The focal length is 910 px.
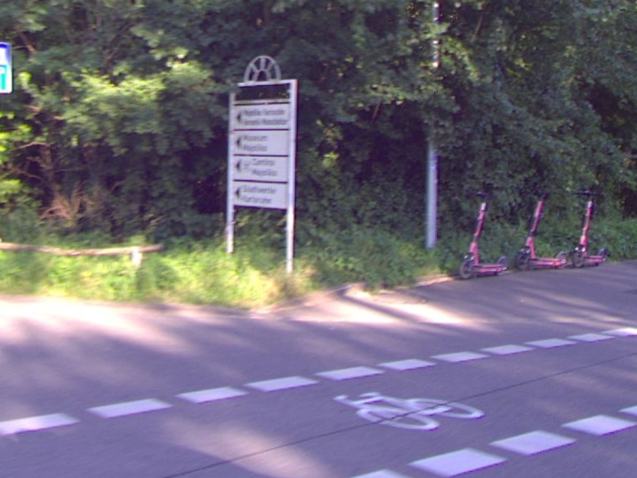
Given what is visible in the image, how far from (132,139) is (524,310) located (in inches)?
220

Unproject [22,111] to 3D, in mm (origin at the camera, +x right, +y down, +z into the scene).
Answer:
(-4713, -1946, 13884)

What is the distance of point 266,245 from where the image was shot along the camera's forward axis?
1261 cm

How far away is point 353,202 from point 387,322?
174 inches

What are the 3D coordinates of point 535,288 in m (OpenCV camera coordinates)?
(2.72, 0.59, 12.44)

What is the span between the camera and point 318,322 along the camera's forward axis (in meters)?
9.57

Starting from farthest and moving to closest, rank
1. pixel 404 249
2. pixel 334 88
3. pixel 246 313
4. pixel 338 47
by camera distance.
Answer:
1. pixel 404 249
2. pixel 334 88
3. pixel 338 47
4. pixel 246 313

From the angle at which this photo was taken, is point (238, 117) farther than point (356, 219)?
No

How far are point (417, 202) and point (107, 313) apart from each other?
649cm

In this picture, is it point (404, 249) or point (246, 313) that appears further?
point (404, 249)

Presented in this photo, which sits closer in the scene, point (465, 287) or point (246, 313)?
point (246, 313)

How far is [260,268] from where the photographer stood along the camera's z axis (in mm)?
10797

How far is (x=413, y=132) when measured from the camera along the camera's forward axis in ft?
52.0

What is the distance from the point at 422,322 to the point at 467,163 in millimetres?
5638

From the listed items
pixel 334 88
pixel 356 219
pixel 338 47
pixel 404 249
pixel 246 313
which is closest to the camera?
pixel 246 313

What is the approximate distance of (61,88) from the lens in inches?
505

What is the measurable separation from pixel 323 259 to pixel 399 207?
2978mm

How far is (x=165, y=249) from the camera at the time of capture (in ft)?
41.1

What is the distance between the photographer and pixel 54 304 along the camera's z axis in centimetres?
989

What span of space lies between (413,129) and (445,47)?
5.37 feet

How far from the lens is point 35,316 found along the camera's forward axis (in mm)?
9123

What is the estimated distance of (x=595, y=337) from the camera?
30.6ft

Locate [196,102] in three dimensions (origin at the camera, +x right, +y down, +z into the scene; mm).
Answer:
(-1607, -1727, 11847)
